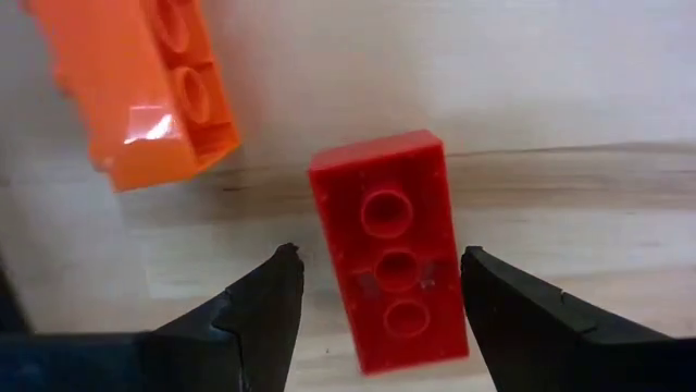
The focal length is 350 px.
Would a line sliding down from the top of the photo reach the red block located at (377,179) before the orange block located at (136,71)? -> No
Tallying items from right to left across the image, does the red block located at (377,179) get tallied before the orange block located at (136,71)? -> Yes
